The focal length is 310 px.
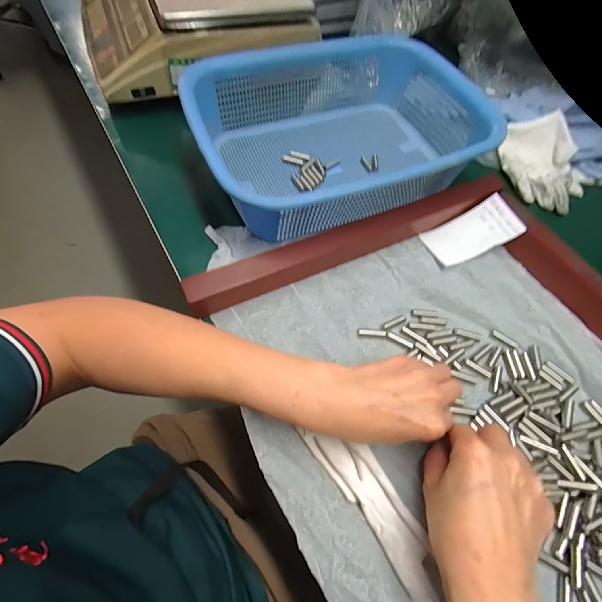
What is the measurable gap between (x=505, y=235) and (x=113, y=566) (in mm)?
482

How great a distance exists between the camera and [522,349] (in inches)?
12.73

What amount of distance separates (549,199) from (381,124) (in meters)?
0.256

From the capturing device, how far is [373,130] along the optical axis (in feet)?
1.521

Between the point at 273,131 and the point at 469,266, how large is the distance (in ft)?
1.060

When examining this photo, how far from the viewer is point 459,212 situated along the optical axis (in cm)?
39.2

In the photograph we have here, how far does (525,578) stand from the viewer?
0.581 feet

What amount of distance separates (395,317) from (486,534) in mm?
191

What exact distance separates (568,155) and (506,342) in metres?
0.318

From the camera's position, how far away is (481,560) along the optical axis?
0.584ft

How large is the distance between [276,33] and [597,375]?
0.562m

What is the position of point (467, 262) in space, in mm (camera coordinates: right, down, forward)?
(193, -45, 366)

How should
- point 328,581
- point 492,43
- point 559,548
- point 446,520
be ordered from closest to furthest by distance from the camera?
point 446,520 → point 328,581 → point 559,548 → point 492,43

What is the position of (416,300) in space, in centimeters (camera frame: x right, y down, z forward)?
(12.6, 0.0, 34.4)

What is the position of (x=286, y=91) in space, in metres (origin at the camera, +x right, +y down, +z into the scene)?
(-0.020, -0.286, 0.429)

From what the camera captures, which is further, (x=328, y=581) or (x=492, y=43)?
(x=492, y=43)

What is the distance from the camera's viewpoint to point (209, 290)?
0.291 meters

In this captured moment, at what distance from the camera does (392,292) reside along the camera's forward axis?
1.137 ft

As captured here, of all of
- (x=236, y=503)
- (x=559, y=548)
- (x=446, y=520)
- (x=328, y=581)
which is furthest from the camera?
(x=236, y=503)

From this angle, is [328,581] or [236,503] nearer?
[328,581]

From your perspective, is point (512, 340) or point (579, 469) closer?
point (579, 469)

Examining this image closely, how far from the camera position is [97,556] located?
22.6 centimetres

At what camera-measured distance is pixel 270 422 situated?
27.3 cm
